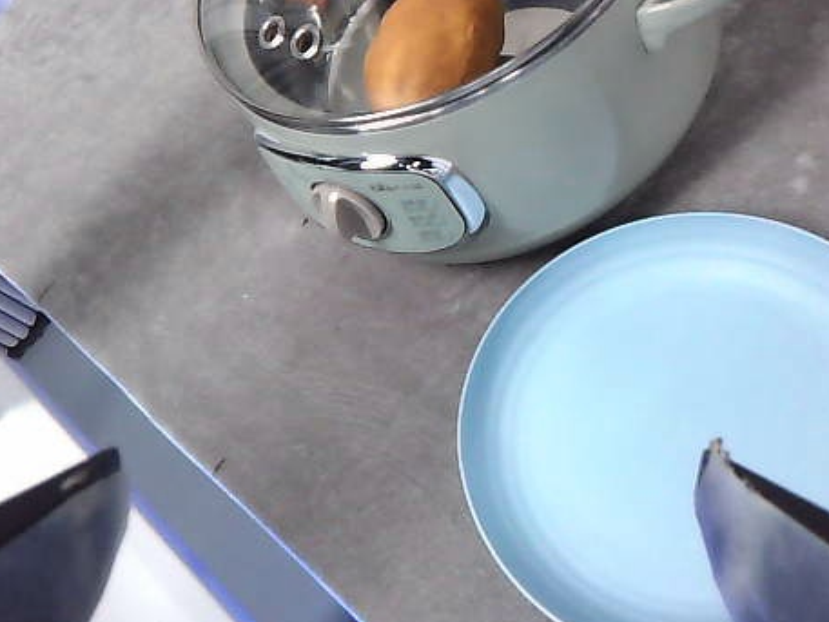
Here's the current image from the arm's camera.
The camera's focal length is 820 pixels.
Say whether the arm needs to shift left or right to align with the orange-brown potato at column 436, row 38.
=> right
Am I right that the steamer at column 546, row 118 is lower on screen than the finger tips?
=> no
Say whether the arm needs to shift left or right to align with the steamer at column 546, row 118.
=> right
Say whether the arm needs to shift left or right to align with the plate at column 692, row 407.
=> right
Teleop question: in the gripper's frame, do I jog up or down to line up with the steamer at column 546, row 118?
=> up
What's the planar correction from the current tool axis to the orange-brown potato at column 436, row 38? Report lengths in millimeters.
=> right 11 / up 53
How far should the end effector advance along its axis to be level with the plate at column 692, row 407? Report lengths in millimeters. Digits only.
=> 213
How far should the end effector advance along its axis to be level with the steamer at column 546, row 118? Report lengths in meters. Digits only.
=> 0.231
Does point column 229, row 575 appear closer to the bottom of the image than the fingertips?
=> yes
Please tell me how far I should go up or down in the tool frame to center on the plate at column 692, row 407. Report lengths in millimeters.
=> down 101
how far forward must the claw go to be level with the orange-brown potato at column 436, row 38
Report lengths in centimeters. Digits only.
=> 29.9
